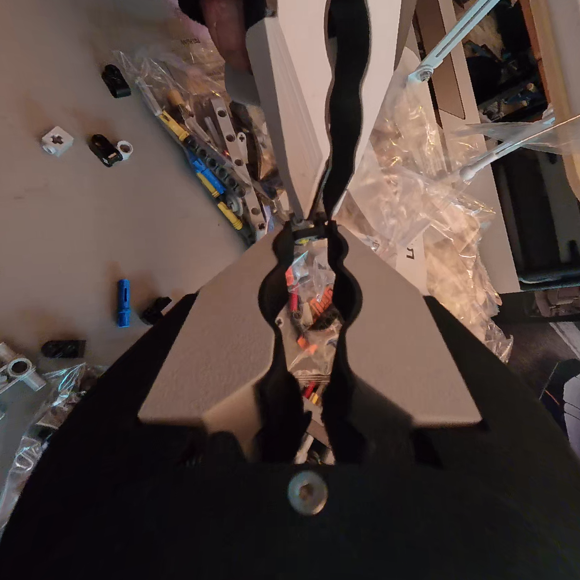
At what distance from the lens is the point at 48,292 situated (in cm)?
16.1

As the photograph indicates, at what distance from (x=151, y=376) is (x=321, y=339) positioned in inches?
6.88

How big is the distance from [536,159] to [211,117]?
4.198 feet

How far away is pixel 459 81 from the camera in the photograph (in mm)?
497

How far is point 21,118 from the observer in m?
0.159

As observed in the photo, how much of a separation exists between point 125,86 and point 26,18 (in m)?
0.049

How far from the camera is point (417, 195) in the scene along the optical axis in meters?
0.269

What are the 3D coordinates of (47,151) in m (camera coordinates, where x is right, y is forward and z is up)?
(-0.114, 0.162, 0.067)

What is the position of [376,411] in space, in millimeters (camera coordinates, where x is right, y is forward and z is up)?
(18, 70, -24)

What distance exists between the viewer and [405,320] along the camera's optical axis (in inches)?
3.33

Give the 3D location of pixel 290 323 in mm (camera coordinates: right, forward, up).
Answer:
(2, 240, -23)

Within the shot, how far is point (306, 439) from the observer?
8.00 inches

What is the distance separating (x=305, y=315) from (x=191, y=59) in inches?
7.34

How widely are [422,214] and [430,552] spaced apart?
0.262 metres

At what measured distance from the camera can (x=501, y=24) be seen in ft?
5.063

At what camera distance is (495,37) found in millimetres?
2098

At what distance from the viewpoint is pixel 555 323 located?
370 mm
